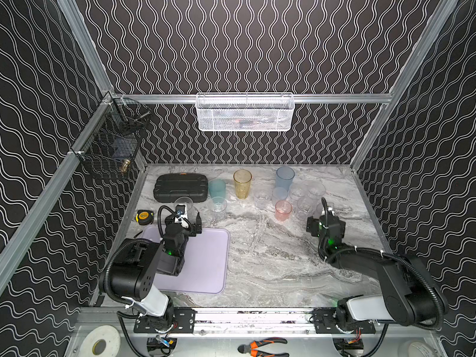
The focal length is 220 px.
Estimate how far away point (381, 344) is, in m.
0.698
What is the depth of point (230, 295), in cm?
81.8
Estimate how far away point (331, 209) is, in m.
0.807
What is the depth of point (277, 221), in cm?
101.1
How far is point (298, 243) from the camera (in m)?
0.942
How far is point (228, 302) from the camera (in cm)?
80.1
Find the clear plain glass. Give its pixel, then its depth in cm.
(262, 195), 107.5 cm
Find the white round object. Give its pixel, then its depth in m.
(416, 348), 0.712 m
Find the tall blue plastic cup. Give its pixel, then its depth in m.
(285, 175), 0.983 m
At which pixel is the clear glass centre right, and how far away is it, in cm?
(299, 194), 108.5 cm
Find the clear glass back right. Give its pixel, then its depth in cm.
(316, 189), 107.0 cm
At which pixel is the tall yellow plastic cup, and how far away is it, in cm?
(242, 181), 97.5 cm
